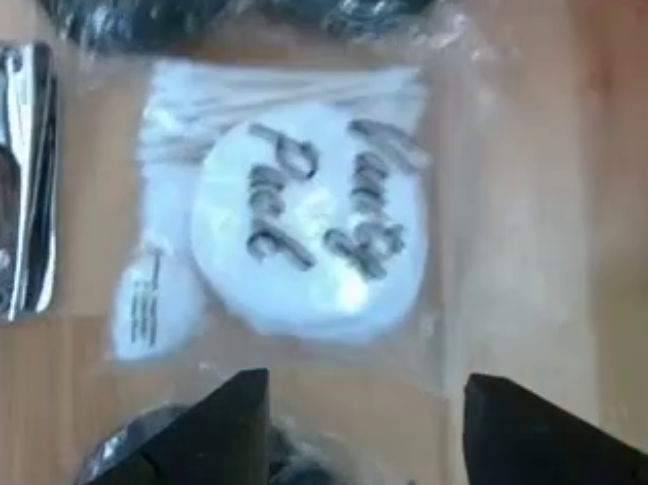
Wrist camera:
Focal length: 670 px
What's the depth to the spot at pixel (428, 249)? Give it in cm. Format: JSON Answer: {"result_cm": 19.7}
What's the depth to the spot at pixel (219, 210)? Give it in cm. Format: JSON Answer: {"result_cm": 17.2}
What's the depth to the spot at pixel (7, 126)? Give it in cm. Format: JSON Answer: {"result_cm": 19.4}
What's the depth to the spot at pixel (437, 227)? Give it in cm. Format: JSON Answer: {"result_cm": 19.8}
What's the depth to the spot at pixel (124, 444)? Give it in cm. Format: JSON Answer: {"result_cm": 18.6}
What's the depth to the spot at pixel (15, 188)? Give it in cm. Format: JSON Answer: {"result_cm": 19.4}
